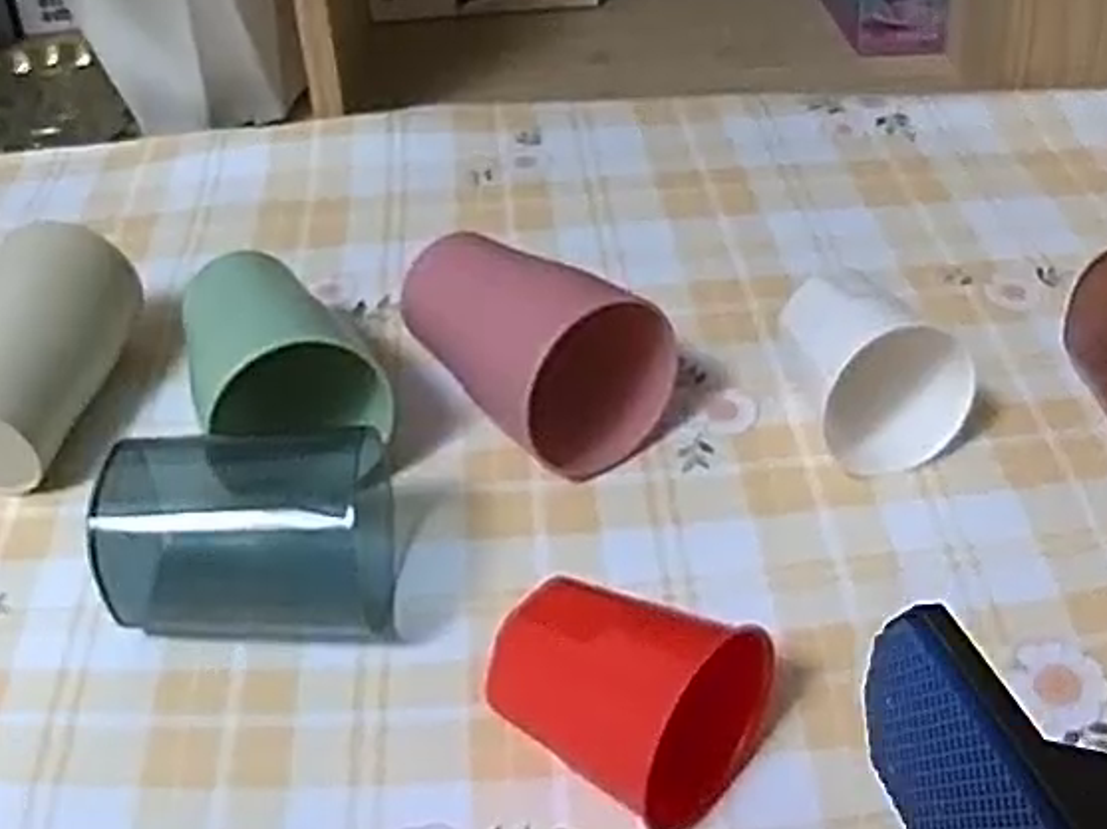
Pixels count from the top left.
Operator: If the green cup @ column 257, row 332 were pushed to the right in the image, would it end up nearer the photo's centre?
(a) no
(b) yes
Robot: b
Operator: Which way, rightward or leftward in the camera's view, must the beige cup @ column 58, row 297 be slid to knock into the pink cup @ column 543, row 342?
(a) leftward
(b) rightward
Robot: b
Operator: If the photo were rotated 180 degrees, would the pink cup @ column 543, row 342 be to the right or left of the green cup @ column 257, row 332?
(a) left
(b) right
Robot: a
